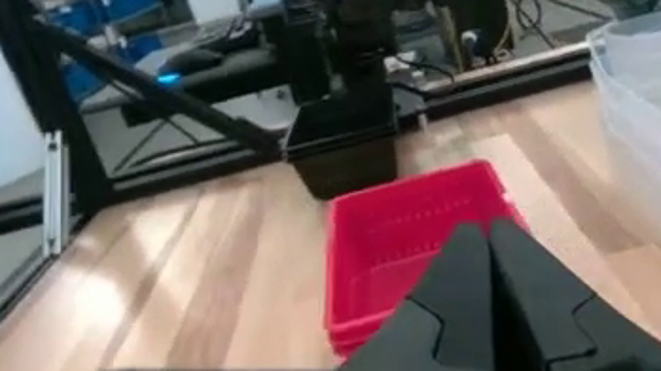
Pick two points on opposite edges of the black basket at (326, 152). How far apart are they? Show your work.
Actual size ≈ 10.6 cm
Edge pixels: (289, 159), (395, 131)
Size in the image = √((395 - 289)² + (159 - 131)²) = 110 px
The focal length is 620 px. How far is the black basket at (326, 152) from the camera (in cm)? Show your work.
Distance from the camera = focal length × actual size / size in the image = 620 × 10.6 / 110 = 59.7 cm
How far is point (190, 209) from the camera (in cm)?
70.0
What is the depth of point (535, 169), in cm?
57.6
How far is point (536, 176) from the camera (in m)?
0.562
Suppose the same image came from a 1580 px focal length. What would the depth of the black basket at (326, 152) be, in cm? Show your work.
Distance from the camera = focal length × actual size / size in the image = 1580 × 10.6 / 110 = 152.3 cm
